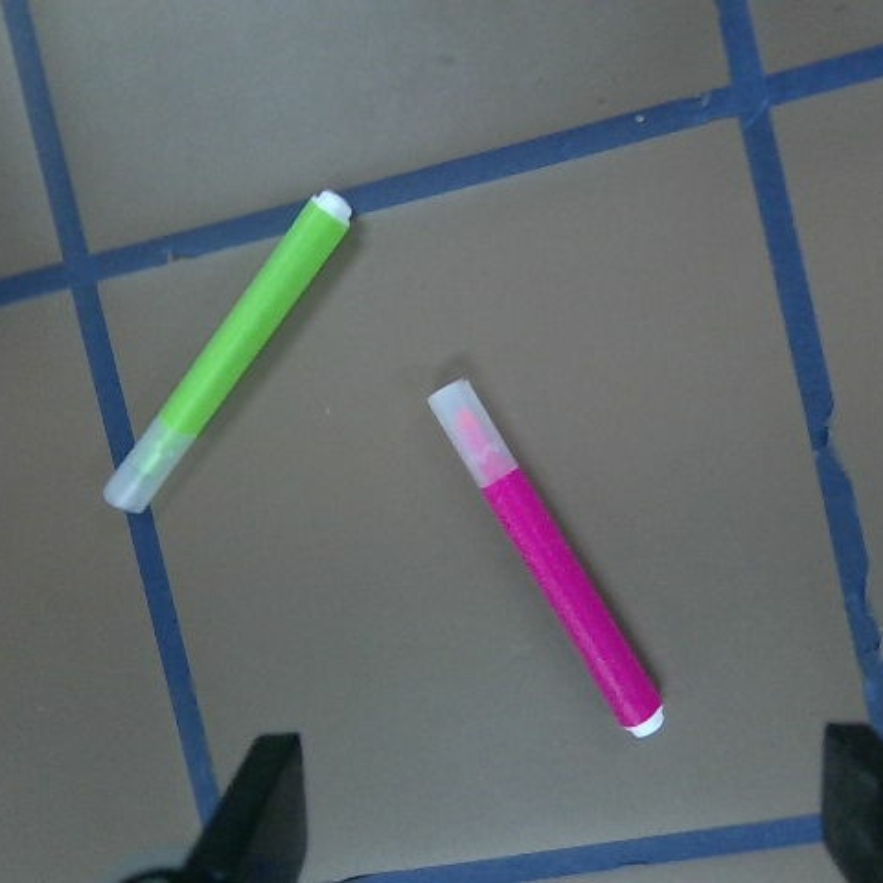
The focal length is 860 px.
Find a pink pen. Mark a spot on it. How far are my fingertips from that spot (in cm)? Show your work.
Where the fingertips would meet: pixel (557, 749), depth ≈ 16.0 cm
Pink pen: pixel (628, 688), depth ≈ 28.0 cm
Forward = object depth - fingertip depth = 28.0 - 16.0 = 12.0 cm
Right of the fingertips ≈ 3.2 cm
Down from the fingertips ≈ 2.3 cm
Straight-line distance = √(forward² + right² + down²) = √(12.0² + 3.2² + 2.3²) = 12.6 cm
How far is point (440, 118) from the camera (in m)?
0.286
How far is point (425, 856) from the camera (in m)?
0.303
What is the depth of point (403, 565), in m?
0.298
